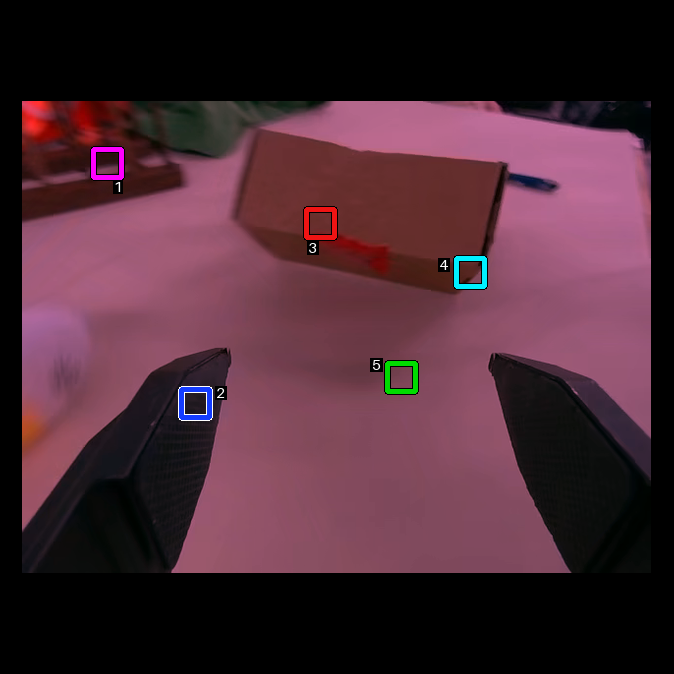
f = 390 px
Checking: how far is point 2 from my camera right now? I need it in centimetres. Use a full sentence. In this image, the depth of point 2 is roughly 7.7 cm.
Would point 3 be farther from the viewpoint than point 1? no
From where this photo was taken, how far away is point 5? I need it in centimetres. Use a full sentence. Point 5 appears at a camera distance of 20.5 cm.
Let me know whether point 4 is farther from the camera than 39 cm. no
